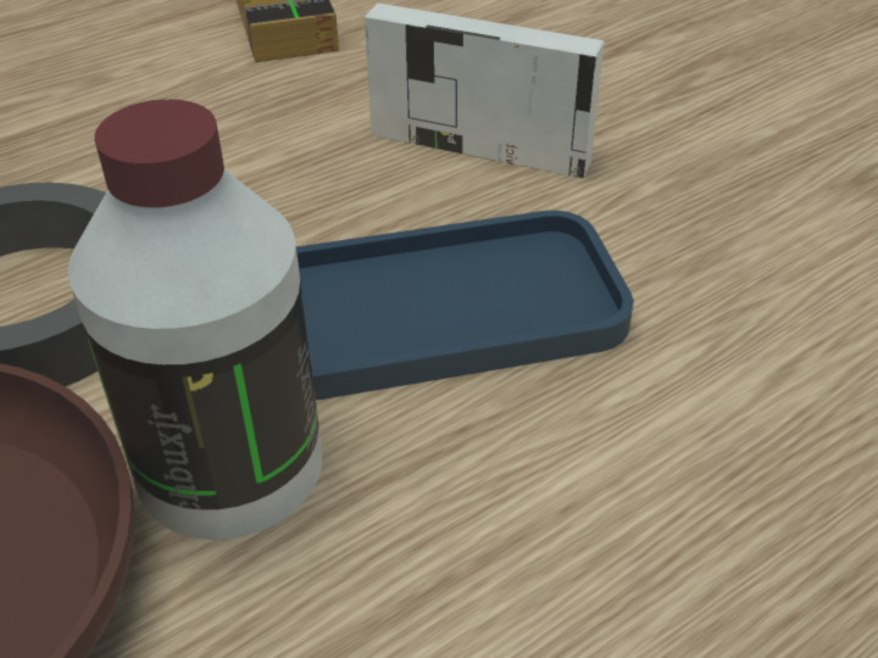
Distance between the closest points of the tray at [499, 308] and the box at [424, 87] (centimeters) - 4.2 cm
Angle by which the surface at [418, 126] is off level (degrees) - 90°
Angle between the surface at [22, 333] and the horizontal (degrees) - 0°
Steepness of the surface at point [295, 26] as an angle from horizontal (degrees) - 89°
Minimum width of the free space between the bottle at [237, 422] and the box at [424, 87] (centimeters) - 17.1 cm
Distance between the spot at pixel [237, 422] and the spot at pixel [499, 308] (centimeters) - 13.6 cm
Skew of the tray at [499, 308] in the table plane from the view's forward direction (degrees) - 77°
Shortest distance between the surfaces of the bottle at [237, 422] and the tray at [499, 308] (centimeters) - 0.3 cm
